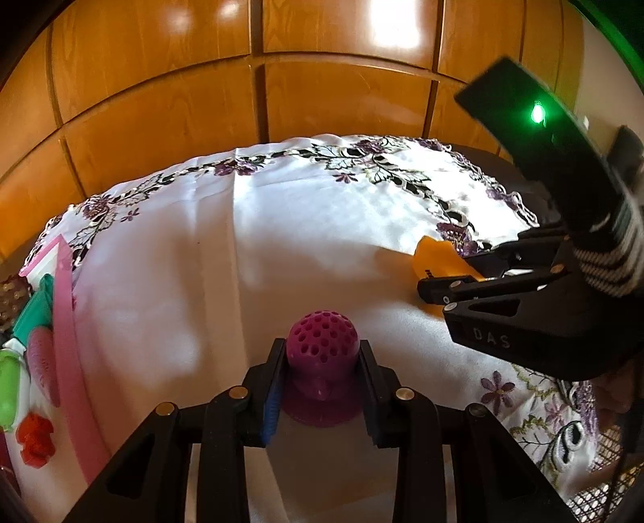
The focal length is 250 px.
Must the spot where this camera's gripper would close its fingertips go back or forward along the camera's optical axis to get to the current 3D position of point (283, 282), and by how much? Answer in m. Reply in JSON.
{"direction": "forward", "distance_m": 0.036}

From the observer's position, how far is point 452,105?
430 mm

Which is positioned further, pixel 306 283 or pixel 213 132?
pixel 213 132

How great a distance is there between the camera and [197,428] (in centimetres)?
6.1

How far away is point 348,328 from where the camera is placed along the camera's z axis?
0.332 ft

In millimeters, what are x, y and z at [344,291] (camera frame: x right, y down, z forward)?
(16, 7, 164)

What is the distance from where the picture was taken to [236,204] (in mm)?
224

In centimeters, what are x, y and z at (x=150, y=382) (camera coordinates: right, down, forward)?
(-9.6, 5.7, 10.7)

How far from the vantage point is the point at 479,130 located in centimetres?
50.7

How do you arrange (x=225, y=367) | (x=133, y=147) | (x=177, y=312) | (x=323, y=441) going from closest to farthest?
(x=323, y=441) → (x=225, y=367) → (x=177, y=312) → (x=133, y=147)

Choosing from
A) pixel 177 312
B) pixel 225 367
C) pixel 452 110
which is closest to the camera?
pixel 225 367

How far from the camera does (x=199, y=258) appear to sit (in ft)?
0.576

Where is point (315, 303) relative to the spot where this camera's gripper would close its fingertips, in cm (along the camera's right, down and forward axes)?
(-0.3, -2.0, 2.5)

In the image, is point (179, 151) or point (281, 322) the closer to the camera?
point (281, 322)

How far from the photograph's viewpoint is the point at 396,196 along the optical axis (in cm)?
25.3

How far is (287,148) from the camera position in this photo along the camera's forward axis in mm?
329

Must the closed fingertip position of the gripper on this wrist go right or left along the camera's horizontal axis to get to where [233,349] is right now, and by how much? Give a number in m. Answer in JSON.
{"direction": "left", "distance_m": 0.048}

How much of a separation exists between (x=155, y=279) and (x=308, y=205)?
0.151 m

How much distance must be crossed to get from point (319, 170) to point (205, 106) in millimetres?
247

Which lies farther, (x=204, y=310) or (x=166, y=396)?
(x=204, y=310)

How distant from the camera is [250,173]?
0.271m

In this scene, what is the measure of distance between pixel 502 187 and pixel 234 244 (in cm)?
41.6

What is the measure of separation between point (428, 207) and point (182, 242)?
247 mm

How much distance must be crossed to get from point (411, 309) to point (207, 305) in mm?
133

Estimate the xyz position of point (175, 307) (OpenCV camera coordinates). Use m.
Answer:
(-0.097, 0.017, 0.144)

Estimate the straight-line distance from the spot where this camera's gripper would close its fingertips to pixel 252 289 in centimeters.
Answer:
6.1

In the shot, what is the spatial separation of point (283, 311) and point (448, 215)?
0.669 ft
